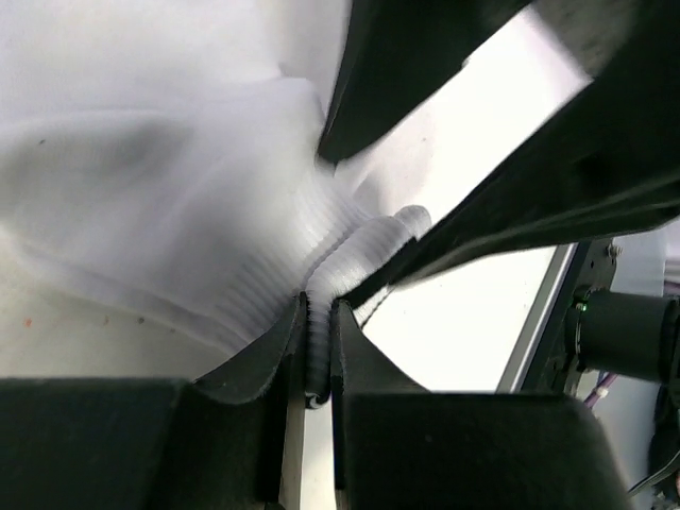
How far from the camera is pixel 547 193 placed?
0.249 ft

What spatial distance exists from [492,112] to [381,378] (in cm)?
21.9

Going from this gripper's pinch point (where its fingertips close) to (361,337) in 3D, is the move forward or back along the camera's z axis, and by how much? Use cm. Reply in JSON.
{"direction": "back", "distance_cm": 4.5}

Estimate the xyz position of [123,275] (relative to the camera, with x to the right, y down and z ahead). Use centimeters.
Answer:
(-6.1, 0.5, 11.8)

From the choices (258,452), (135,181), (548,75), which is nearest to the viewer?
(258,452)

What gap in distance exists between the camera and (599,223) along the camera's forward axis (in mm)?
110

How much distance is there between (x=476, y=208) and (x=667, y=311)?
27.7cm

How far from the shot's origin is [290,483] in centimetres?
10.0

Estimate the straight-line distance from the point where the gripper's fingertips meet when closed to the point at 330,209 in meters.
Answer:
0.041

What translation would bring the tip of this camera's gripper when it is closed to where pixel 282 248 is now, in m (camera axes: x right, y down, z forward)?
(-0.015, -0.021, 0.004)

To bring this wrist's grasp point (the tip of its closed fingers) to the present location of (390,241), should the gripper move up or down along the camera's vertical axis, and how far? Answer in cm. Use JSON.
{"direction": "up", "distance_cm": 2.4}

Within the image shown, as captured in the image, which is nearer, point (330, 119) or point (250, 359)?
point (250, 359)

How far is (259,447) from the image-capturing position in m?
0.063

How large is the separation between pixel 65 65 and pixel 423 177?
15.1cm

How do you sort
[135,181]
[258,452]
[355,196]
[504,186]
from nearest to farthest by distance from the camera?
[258,452] < [504,186] < [135,181] < [355,196]

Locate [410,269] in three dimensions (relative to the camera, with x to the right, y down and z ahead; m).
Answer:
(0.021, 0.003, 0.120)

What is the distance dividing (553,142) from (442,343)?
0.168 m

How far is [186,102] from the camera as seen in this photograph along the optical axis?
0.126 m

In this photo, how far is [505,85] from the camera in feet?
0.844

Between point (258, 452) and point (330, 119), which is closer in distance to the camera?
point (258, 452)

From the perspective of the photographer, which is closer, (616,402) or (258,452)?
(258,452)

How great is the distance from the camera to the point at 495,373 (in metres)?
0.267

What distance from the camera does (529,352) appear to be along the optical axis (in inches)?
11.58

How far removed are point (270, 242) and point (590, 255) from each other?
29.9cm

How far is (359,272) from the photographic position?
149 mm

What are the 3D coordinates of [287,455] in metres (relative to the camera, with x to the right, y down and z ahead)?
(-0.012, 0.045, 0.094)
